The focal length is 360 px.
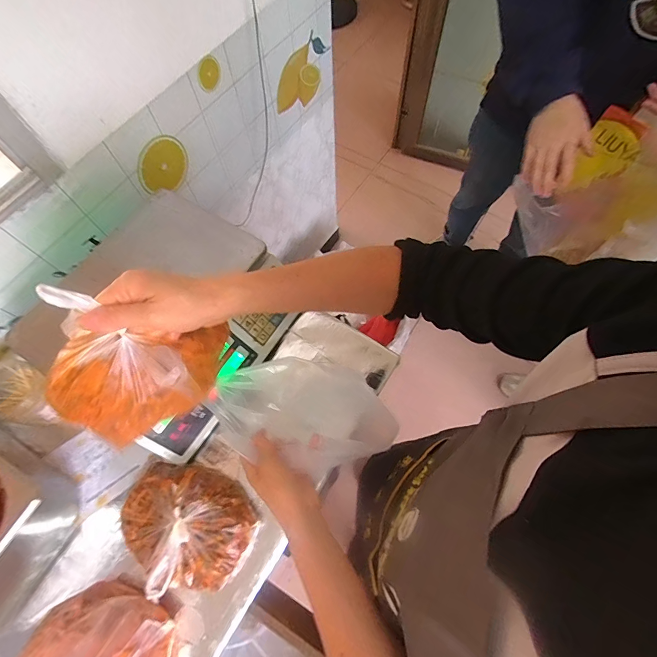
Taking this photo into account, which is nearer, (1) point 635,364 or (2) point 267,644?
(1) point 635,364

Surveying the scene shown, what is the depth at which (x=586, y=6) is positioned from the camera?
24.25 inches

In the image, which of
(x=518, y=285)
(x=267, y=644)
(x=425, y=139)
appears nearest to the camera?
(x=518, y=285)

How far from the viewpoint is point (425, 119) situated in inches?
79.71

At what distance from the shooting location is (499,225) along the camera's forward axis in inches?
71.35

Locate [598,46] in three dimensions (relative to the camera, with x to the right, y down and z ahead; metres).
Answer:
(0.507, -0.530, 0.677)

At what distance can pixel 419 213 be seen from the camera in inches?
76.53

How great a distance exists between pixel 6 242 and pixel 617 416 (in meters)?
0.76

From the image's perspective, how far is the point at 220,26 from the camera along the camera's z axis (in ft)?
2.20

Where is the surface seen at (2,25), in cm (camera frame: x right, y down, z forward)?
(-40.2, -37.3, 44.4)

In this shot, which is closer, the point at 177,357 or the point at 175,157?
the point at 177,357

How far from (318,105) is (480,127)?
470 millimetres

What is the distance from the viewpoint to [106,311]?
0.962 ft

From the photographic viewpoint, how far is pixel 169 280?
316mm

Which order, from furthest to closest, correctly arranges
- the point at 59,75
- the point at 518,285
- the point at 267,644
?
1. the point at 267,644
2. the point at 59,75
3. the point at 518,285

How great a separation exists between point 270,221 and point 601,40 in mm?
882

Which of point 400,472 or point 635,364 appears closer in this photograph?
point 635,364

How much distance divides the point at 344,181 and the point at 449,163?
69.9cm

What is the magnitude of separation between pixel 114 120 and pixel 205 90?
20.9cm

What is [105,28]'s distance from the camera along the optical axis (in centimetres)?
53.8

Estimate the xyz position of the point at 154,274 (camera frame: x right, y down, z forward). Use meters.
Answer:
(-0.152, -0.047, 0.314)

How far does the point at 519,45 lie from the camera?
2.257 feet

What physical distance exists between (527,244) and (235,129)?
75.9 cm
